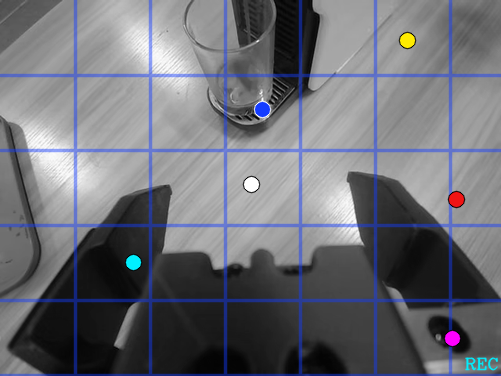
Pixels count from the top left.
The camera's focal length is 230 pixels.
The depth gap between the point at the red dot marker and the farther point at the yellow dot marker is five centimetres.
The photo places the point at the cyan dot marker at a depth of eight centimetres.
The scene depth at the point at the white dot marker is twenty-six centimetres.
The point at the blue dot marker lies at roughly twenty-five centimetres from the camera.
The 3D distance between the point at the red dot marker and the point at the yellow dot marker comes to twenty-one centimetres.
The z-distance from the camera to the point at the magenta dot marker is five centimetres.
